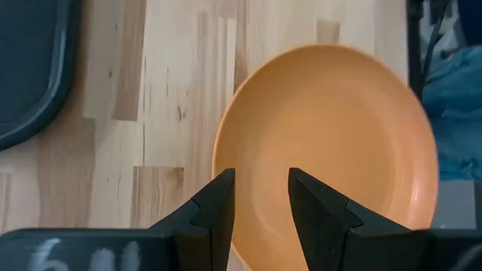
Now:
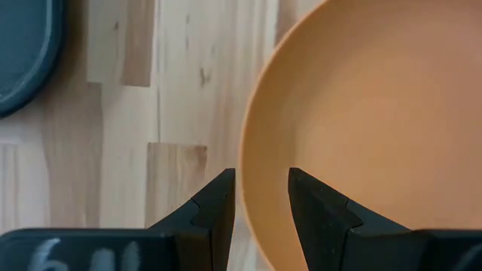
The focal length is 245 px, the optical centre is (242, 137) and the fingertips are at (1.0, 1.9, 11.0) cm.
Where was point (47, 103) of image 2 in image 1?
[44, 135]
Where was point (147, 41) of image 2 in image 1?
[135, 86]
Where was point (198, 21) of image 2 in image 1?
[176, 72]
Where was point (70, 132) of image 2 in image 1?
[64, 160]
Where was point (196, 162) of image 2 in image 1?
[175, 181]
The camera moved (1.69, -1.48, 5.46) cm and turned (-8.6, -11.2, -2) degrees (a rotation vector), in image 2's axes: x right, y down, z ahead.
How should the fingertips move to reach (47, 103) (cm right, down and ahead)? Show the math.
Same point in image 1: (44, 135)
Lens distortion: small
Without the rotation = (44, 135) rotated by (8.6, 11.2, 2) degrees = (112, 95)
Shift in x = 112 - 47 = 65 px
Pixels from centre = 112 - 242 = -130 px
Depth = (focal length * move right - pixels from centre * move ahead) / shift = (245 * 1.69 - (-130) * 5.46) / 65 = (414.05 - (-709.8)) / 65 = 1123.85 / 65 = 17.3 cm
Right of the camera ~ -14.0 cm
Down from the camera ~ -2.4 cm
From the fingertips = (right, down, depth) - fingertips = (-14.0, -2.4, 17.3) - (1.0, 1.9, 11.0) = (-15.0, -4.3, 6.3) cm
Is that point where the fingertips would close? no
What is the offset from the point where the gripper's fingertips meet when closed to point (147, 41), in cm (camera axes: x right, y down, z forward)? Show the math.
Same point in image 1: (135, 86)
Lens distortion: small
Without the rotation = (135, 86) rotated by (8.6, 11.2, 2) degrees = (187, 48)
Shift in x = 187 - 147 = 40 px
Pixels from centre = 187 - 242 = -55 px
Depth = (focal length * move right - pixels from centre * move ahead) / shift = (245 * 1.69 - (-55) * 5.46) / 40 = (414.05 - (-300.3)) / 40 = 714.35 / 40 = 17.9 cm
Right of the camera = (x - centre x) * depth / focal length = (147 - 242) * 17.9 / 245 = -6.9 cm
Down from the camera = (y - centre y) * depth / focal length = (41 - 137) * 17.9 / 245 = -7.0 cm
From the fingertips = (right, down, depth) - fingertips = (-6.9, -7.0, 17.9) - (1.0, 1.9, 11.0) = (-7.9, -8.9, 6.9) cm
Is that point where the fingertips would close? no
